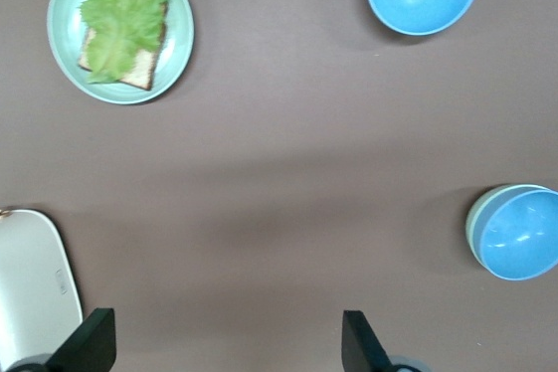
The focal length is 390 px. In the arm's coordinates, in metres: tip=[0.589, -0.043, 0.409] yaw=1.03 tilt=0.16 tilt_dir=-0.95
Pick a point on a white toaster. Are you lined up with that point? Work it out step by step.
White toaster: pixel (3, 279)
Going straight down, the gripper lands at: (266, 149)
Gap right in the picture ≈ -0.326 m
Gap up in the picture ≈ -0.136 m
Picture right, in the arm's axes = (cos(yaw), sin(yaw)) = (cos(1.03), sin(1.03)) = (0.515, 0.857)
Picture up, in the arm's axes = (-sin(yaw), cos(yaw)) = (-0.857, 0.515)
Move = gap right × picture right + gap up × picture up = -0.326 × (0.515, 0.857) + (-0.136) × (-0.857, 0.515) = (-0.051, -0.349) m
Target = tip + move = (0.589, -0.043) + (-0.051, -0.349) = (0.538, -0.392) m
Length of the move = √((-0.051)² + (-0.349)²) = 0.353 m
Lined up (within 0.02 m)? 0.353 ≥ 0.02, so no
